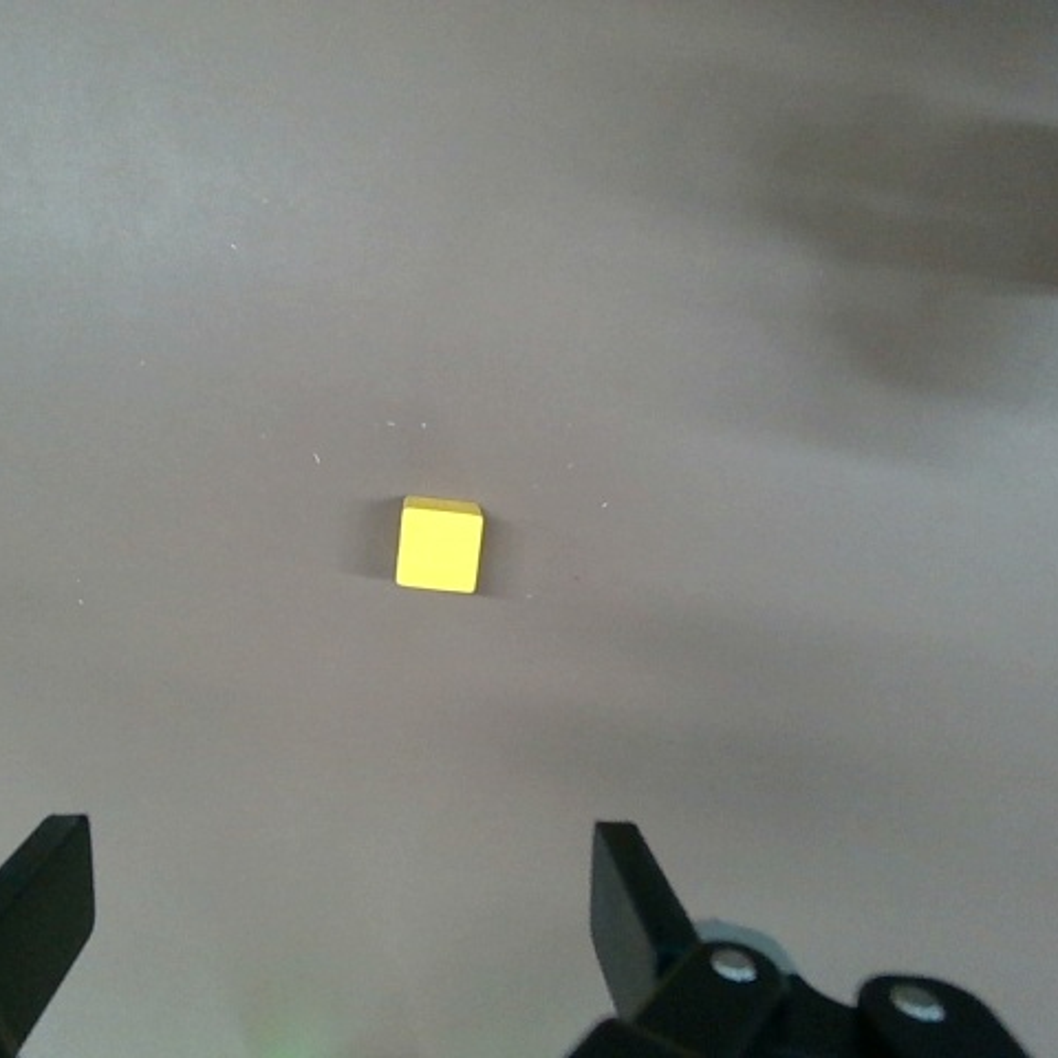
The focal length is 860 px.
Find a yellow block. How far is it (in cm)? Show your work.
Location: (437, 556)
Opposite edges: (435, 590), (444, 498)
Apparent size = √((444 - 435)² + (590 - 498)²) = 92 px
True size ≈ 5.9 cm
Distance = focal length × true size / apparent size = 860 × 5.9 / 92 = 55.2 cm
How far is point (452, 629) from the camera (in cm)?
58.8
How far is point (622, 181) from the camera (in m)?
0.53
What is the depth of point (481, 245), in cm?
53.6
